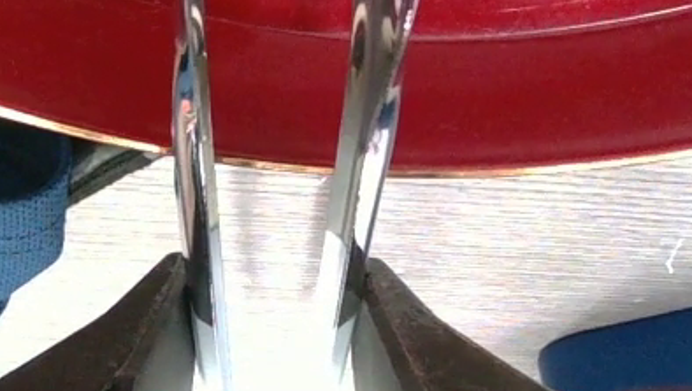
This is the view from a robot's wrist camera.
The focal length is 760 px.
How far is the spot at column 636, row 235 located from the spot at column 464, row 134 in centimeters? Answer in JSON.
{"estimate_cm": 9.8}

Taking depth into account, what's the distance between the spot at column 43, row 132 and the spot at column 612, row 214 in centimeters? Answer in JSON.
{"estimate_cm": 14.1}

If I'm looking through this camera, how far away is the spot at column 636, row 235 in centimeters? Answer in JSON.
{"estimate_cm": 21.2}

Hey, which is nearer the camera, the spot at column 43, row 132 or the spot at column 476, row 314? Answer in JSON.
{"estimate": "spot at column 43, row 132"}

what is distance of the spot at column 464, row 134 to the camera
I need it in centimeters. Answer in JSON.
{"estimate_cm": 13.5}

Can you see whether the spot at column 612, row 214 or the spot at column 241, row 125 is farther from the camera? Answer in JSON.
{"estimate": "spot at column 612, row 214"}

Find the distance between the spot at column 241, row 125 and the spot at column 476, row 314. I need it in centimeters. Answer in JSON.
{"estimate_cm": 14.5}

